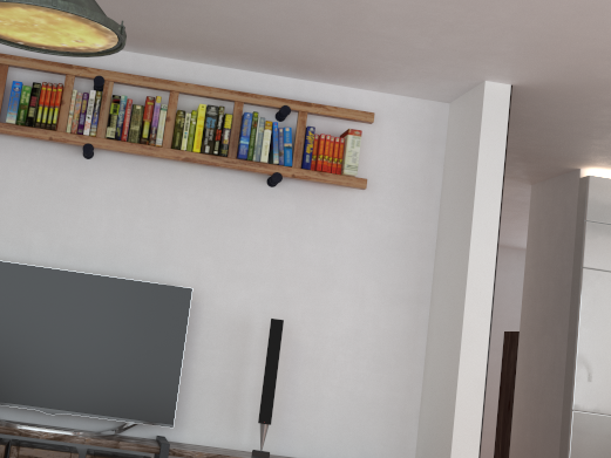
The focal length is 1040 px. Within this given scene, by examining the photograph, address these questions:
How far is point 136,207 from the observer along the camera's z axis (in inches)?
216

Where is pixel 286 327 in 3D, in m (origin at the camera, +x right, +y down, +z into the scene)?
(-0.10, 0.52, 5.60)

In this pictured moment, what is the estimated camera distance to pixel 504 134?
5369 mm

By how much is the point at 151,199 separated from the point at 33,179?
0.64 metres

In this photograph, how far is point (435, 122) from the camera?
231 inches

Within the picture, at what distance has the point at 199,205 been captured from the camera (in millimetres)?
5568

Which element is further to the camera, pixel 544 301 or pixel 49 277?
pixel 544 301

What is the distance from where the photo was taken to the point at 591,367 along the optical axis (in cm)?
695

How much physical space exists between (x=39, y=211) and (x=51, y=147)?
0.35 m

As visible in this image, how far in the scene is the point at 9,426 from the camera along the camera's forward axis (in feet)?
16.2

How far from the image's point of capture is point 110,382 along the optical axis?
5.20 metres

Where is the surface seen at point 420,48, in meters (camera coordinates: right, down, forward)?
(0.54, -0.86, 4.96)

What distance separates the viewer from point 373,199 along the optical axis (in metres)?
5.76

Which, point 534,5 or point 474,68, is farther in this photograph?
point 474,68

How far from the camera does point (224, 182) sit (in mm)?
5606

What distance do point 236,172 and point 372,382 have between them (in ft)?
4.37

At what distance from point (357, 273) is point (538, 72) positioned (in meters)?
1.44

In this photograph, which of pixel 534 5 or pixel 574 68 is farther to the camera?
pixel 574 68

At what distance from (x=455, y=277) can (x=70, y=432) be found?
207 cm

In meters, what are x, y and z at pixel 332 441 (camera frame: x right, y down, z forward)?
(0.14, 1.11, 5.59)

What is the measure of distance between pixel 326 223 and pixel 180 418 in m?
1.30

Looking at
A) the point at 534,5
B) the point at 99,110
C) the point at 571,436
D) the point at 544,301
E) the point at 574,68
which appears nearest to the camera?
the point at 534,5

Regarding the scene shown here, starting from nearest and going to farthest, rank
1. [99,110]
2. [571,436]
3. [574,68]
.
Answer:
[574,68] → [99,110] → [571,436]
